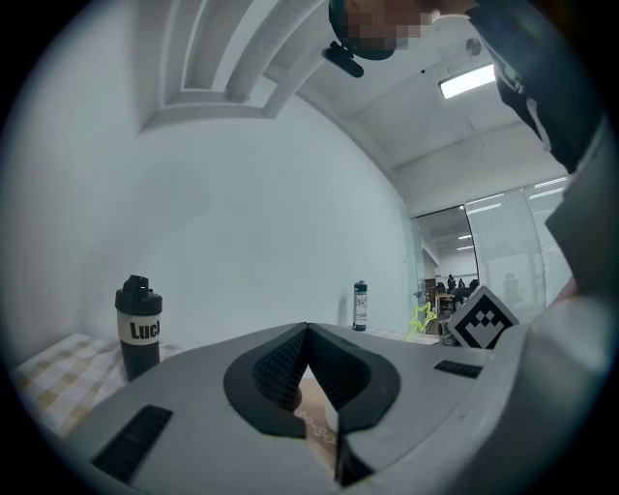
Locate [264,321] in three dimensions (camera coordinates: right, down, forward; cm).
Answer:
(-16.6, 27.4, 48.9)

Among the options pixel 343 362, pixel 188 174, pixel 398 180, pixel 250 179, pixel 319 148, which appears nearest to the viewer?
pixel 343 362

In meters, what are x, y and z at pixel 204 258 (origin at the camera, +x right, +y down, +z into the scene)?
(-0.334, 0.037, 0.404)

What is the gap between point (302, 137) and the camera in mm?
795

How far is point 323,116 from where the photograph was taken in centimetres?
103.7

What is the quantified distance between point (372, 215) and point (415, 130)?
7.009 feet

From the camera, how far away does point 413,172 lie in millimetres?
2370

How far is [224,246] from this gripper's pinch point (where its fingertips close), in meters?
0.455

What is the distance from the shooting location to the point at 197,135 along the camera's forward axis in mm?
414

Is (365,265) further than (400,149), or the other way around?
(400,149)

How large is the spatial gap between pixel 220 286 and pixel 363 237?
92.1cm

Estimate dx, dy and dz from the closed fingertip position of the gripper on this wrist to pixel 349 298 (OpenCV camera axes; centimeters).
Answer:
(22.5, 24.8, 70.3)

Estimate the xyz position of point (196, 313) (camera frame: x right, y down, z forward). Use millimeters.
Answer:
(-346, 205, 359)

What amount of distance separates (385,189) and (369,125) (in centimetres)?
125.8

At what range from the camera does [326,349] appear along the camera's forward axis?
0.076 metres

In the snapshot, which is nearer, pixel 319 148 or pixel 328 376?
pixel 328 376

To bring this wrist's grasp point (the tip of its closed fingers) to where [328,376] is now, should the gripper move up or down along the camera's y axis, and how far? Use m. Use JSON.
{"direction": "down", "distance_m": 0.025}

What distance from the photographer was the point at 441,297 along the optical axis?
4285 mm

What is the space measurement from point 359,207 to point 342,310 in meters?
0.750

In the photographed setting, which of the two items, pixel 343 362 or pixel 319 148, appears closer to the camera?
pixel 343 362

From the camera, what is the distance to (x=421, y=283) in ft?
6.086

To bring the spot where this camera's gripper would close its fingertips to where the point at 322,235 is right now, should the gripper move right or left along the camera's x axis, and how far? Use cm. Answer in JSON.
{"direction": "right", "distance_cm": 5.8}

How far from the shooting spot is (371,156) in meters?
2.036

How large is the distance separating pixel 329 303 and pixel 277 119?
3.554 ft

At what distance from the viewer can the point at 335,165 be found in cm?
96.3

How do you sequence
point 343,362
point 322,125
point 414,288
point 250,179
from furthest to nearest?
point 414,288 → point 322,125 → point 250,179 → point 343,362

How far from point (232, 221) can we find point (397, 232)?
169.4cm
